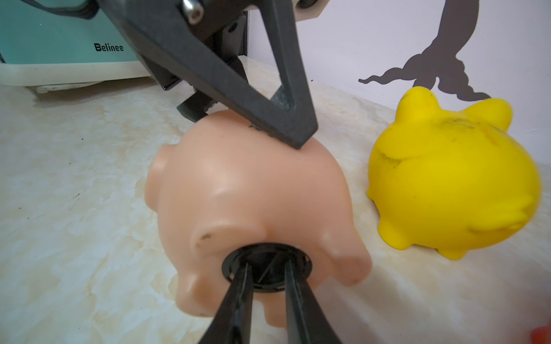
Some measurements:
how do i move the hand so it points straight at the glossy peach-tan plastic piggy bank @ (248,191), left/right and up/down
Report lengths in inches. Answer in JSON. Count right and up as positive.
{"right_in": -0.4, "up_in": 1.8}
